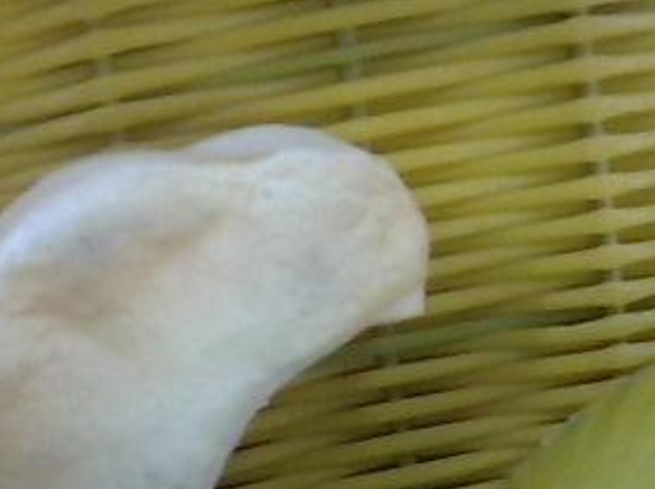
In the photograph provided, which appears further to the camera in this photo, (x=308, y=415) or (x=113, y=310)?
(x=308, y=415)

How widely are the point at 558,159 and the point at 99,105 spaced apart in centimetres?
6.9

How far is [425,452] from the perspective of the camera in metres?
0.173

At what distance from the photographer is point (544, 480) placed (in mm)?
153

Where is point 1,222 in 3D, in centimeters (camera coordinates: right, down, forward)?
(-3.9, -0.2, 13.8)

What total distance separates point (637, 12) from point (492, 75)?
2.4cm

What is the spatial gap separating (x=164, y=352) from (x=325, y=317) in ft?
0.068

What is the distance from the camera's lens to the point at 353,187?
0.466 feet

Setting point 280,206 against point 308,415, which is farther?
point 308,415

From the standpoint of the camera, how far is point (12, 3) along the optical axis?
169 millimetres

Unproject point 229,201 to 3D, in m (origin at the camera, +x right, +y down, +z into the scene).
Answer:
(-0.012, -0.005, 0.137)

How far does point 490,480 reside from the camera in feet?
0.566

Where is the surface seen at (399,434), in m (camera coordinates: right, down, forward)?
(0.011, 0.030, 0.171)

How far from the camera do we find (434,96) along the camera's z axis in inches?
6.55

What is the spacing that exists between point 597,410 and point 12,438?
8.2 cm

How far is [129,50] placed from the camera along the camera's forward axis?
168 millimetres

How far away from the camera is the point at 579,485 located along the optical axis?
14.1cm

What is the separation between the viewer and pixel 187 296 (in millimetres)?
137

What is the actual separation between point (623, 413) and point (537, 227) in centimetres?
3.2

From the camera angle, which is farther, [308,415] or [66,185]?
[308,415]
